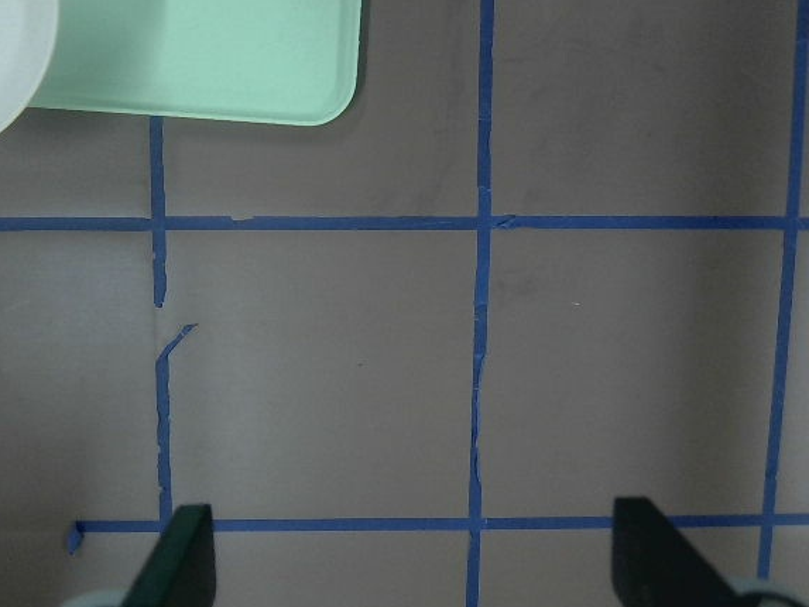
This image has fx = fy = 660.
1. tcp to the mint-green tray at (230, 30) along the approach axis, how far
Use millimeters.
323 mm.
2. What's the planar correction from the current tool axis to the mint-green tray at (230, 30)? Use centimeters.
10.6 cm to the left, then 20.1 cm up.
